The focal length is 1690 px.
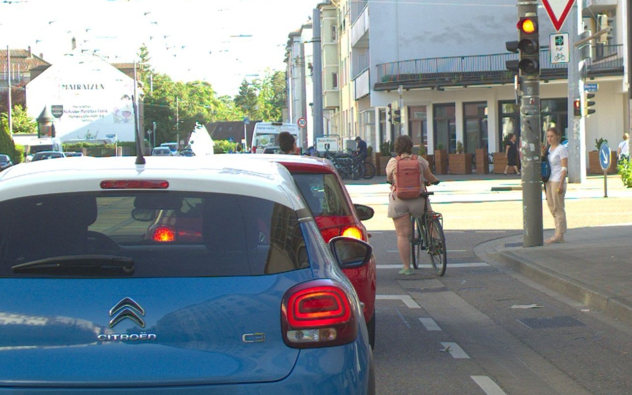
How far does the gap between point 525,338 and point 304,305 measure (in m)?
8.05

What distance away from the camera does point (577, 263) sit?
63.3 ft

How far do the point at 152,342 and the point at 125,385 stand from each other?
0.16m

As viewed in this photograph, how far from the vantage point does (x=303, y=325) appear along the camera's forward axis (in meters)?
5.77

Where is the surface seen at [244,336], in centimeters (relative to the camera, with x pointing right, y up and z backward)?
(-24, -46, -566)

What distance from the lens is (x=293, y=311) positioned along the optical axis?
5.85 m

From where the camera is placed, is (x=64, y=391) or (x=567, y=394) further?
(x=567, y=394)

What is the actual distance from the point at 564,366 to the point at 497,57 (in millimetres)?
62681

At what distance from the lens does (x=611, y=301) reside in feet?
50.5

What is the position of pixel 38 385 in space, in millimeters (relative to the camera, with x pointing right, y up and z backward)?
(-907, -611, -5595)

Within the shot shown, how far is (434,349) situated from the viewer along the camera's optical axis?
12972mm

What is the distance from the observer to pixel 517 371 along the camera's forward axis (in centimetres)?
1177

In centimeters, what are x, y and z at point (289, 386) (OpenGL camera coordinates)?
(-9, -62, -563)

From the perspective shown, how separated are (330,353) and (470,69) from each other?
6858cm

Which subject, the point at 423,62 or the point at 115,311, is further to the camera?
the point at 423,62

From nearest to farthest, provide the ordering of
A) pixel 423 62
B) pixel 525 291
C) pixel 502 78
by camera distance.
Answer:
pixel 525 291
pixel 502 78
pixel 423 62

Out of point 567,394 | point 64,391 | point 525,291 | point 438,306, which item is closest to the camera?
point 64,391

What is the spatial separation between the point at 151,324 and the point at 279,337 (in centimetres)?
43

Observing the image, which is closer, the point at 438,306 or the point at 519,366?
the point at 519,366

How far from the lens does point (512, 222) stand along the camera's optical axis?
30.4m

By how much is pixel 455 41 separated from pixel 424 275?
2132 inches

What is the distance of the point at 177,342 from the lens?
5.59 metres

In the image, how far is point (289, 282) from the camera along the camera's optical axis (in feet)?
18.5
